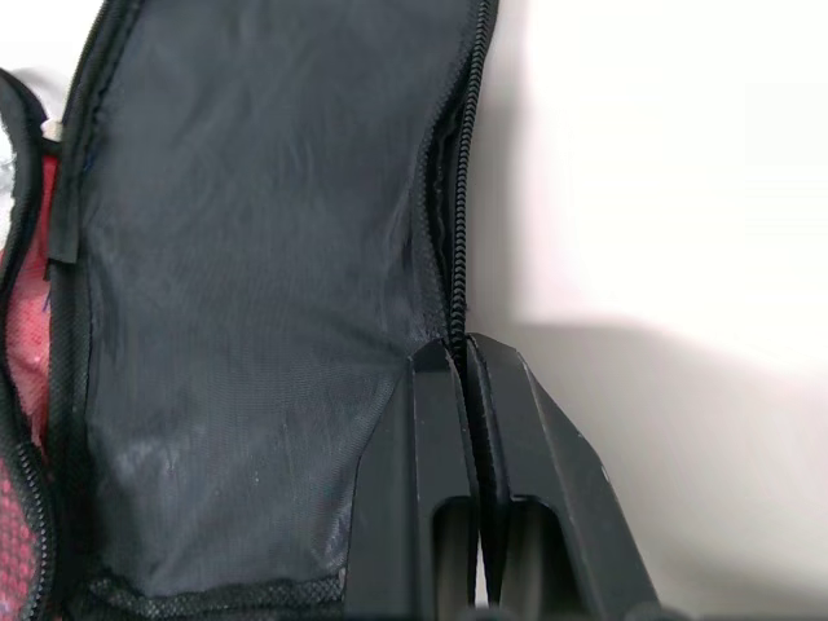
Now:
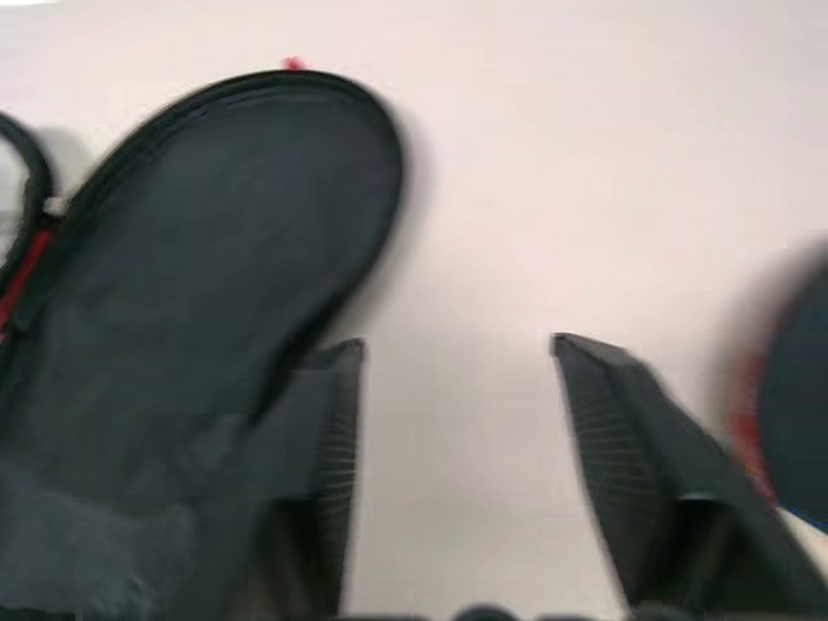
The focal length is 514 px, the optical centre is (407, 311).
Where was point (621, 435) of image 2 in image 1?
on the gripper
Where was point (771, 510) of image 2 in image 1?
on the gripper
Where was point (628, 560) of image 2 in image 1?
on the gripper
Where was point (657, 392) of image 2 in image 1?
on the gripper
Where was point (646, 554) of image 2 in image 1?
on the gripper
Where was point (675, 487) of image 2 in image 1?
on the gripper
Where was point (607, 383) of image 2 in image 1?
on the gripper
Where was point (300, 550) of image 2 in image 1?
on the gripper
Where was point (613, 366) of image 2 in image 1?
on the gripper
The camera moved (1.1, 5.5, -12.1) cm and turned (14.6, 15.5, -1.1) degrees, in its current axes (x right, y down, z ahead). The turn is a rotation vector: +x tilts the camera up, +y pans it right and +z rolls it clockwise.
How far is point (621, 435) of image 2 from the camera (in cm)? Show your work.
Match in image 1: it moves with the camera, so can't triangulate
Depth by eye ≈ 7.1 cm
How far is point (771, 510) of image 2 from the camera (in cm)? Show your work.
Match in image 1: it moves with the camera, so can't triangulate
Depth by eye ≈ 6.0 cm
